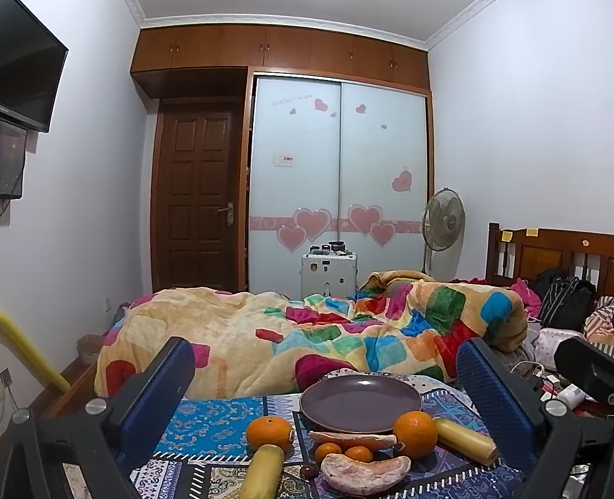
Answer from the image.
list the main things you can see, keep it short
plate, fruit, patterned cloth, blanket, fan, wardrobe, door, wall screen, headboard, bags
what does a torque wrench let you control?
how tight a fastener gets
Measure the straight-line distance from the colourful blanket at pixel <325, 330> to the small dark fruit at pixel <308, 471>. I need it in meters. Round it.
0.7 meters
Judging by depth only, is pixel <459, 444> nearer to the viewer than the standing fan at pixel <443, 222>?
yes
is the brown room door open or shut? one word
Shut
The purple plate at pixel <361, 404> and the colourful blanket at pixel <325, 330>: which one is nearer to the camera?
the purple plate
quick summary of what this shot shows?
A bedroom seen past dark gripper jaws, with fruit and a plate on a patterned cloth in front of a bed with a colourful blanket.
